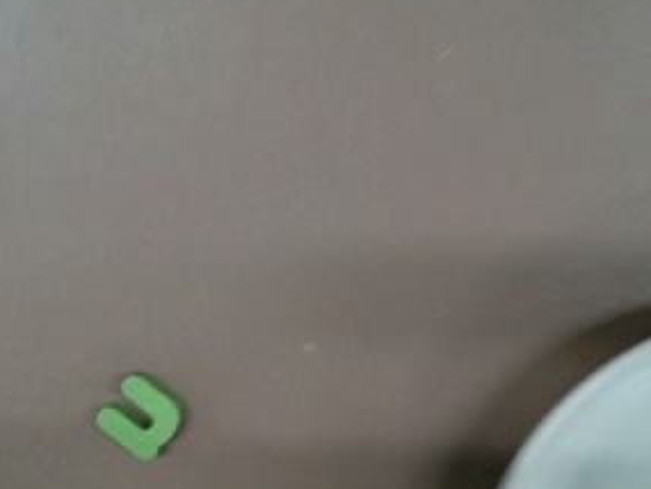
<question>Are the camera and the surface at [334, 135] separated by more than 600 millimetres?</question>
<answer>No.</answer>
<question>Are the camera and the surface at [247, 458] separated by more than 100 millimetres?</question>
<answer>Yes.</answer>
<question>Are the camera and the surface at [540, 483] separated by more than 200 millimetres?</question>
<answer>Yes.</answer>
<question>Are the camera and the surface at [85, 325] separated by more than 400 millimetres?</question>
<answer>No.</answer>
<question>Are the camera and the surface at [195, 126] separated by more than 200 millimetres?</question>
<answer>Yes.</answer>
